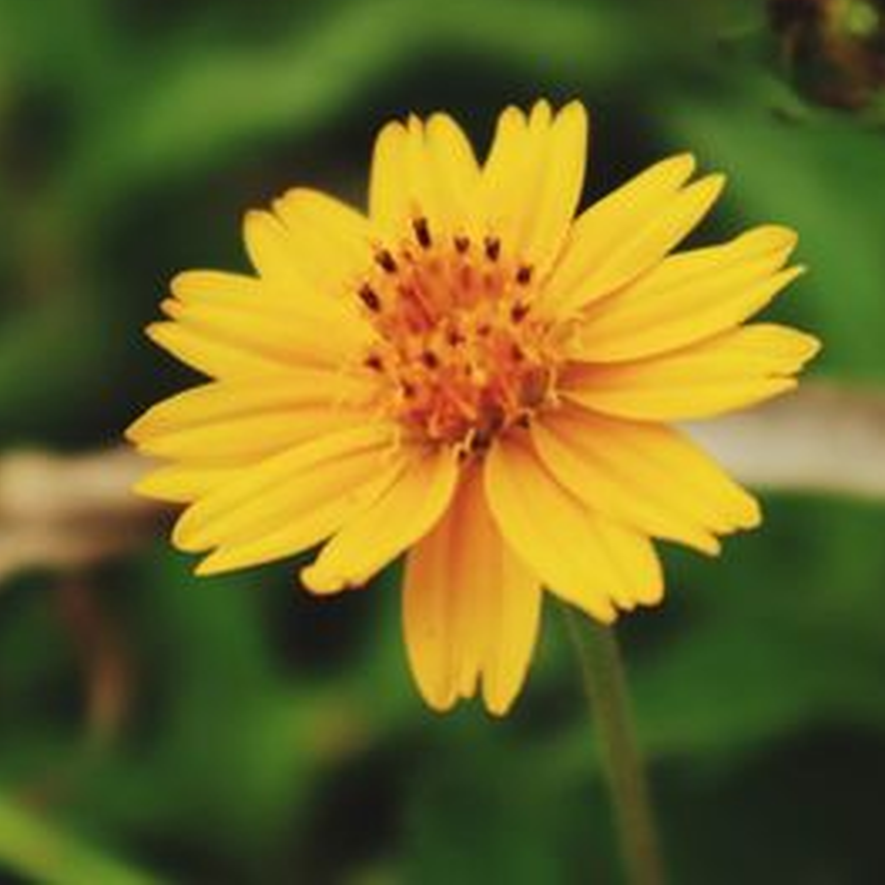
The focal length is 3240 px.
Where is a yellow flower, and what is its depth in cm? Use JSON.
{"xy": [470, 390], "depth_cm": 11.8}
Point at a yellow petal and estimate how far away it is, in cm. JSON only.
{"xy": [695, 377], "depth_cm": 11.1}
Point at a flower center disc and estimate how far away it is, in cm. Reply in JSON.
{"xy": [457, 336], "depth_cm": 12.0}
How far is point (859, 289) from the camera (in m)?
0.169
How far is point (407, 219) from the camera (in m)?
0.122
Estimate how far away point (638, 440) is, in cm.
11.2
